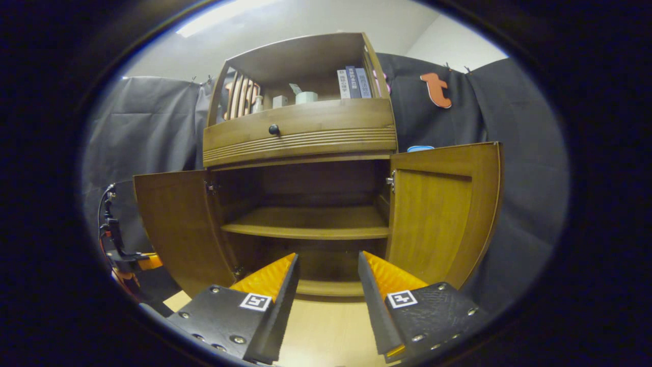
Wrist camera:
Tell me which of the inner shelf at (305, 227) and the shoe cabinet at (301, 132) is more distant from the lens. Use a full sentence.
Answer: Ranking the inner shelf at (305, 227) and the shoe cabinet at (301, 132) by depth, the farther comes out as the inner shelf.
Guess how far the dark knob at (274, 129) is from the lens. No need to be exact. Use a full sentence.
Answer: The range from the camera to the dark knob at (274, 129) is 357 millimetres.
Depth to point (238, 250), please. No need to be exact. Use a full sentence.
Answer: From where the picture was taken, point (238, 250) is about 553 millimetres away.
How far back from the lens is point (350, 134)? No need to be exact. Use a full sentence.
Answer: Along the camera's viewing axis, point (350, 134) is 353 millimetres out.
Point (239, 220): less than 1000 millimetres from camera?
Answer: yes
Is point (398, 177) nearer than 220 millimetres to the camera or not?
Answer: no
